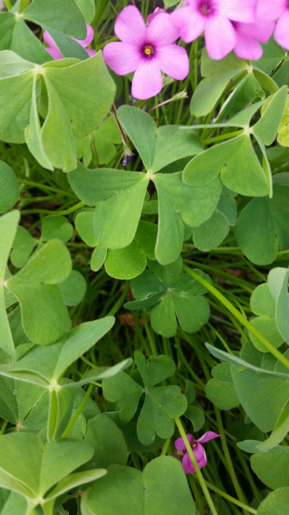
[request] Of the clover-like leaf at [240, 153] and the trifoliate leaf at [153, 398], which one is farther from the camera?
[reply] The trifoliate leaf
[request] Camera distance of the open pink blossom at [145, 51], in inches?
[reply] ~5.3 in
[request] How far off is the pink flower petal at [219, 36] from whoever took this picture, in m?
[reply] ~0.120 m
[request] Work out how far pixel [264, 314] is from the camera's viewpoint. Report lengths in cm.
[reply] ~14.4 cm
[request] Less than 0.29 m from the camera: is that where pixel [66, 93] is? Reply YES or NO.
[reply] YES
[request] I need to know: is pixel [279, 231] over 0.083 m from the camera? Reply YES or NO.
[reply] YES
